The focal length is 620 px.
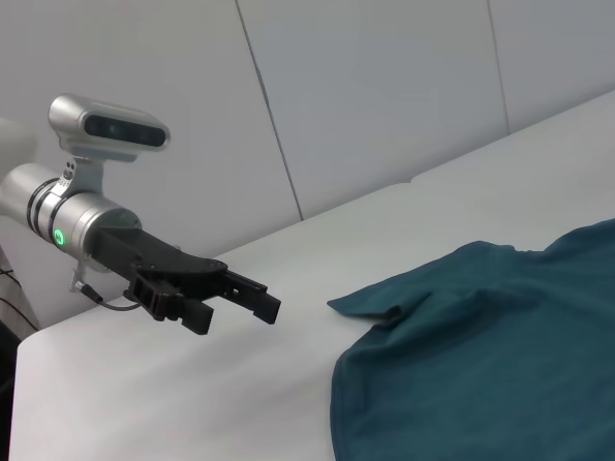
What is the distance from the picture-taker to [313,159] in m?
0.962

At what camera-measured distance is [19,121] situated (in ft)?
2.640

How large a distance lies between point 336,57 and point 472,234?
35.6 centimetres

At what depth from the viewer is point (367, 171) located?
998mm

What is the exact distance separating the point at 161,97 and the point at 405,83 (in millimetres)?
375

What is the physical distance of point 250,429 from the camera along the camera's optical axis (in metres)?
0.519

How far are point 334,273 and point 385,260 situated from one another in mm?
62

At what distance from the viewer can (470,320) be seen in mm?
549

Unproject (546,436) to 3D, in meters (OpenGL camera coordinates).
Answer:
(0.154, -0.133, -0.407)

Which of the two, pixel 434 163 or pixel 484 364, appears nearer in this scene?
pixel 484 364

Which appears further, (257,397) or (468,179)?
(468,179)

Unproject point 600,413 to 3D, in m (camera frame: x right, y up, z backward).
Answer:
(0.191, -0.120, -0.412)

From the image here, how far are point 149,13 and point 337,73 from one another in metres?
0.279

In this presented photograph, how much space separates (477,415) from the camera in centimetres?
44.5

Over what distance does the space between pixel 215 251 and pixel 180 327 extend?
0.218 metres

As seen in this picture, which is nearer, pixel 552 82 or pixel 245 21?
pixel 245 21

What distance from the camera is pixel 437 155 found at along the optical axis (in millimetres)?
1038

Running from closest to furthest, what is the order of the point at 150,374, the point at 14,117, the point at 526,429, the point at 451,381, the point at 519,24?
the point at 526,429 → the point at 451,381 → the point at 150,374 → the point at 14,117 → the point at 519,24

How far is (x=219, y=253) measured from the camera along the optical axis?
3.098 feet

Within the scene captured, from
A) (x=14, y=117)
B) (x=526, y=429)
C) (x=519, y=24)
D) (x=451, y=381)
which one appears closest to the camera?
(x=526, y=429)

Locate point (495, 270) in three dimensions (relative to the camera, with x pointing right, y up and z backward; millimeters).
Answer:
(186, -40, -624)

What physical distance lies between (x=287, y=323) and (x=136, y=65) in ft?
1.356

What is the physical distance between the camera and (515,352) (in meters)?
0.497
